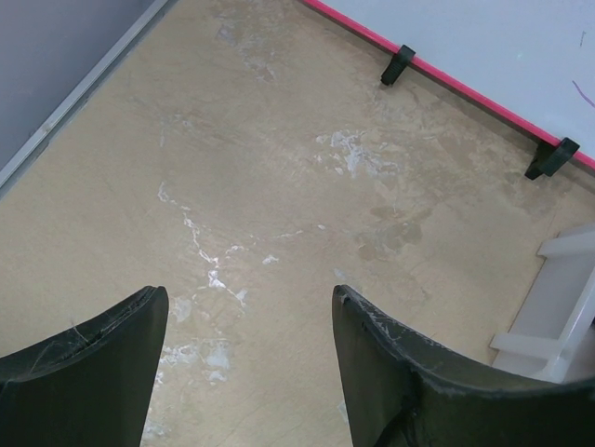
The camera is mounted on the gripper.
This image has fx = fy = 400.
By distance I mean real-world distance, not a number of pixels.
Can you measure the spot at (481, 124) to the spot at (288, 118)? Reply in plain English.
It's about 17.5cm.
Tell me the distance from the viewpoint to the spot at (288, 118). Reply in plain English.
I'd say 35.9cm.
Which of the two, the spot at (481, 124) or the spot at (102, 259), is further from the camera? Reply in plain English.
I think the spot at (481, 124).
